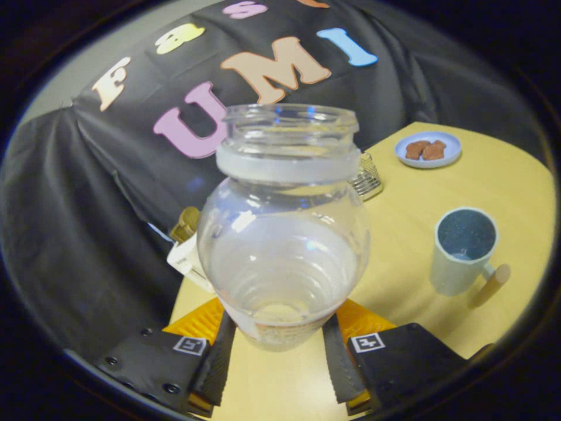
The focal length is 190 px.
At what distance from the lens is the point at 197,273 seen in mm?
377

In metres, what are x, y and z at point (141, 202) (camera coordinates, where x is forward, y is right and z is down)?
(0.676, -0.603, -0.046)

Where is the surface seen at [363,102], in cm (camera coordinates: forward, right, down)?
(61.4, 33.6, -51.1)

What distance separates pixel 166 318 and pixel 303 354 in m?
0.643

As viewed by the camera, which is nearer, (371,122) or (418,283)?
(418,283)

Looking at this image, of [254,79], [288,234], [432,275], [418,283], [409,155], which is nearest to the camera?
[288,234]

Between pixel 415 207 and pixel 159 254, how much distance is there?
884 millimetres

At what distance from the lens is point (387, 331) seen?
6.4cm

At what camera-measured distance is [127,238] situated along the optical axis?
57.7 centimetres

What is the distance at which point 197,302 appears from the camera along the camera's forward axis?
1.396ft

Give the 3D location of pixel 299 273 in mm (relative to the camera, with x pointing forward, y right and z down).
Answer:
(61, 6, 24)

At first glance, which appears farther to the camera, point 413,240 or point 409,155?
point 409,155

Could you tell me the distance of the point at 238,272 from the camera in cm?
6.3

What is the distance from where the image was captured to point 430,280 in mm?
194

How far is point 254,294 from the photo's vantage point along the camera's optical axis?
0.064m

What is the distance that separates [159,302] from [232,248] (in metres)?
0.791

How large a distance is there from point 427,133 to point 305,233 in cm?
72.6

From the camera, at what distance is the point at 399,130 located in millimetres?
661

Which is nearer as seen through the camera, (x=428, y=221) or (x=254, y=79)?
(x=428, y=221)

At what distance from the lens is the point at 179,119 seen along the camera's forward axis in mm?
585

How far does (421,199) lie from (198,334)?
17.44 inches

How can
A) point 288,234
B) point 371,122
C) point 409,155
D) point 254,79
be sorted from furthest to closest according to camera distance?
1. point 371,122
2. point 254,79
3. point 409,155
4. point 288,234

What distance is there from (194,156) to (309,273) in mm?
738
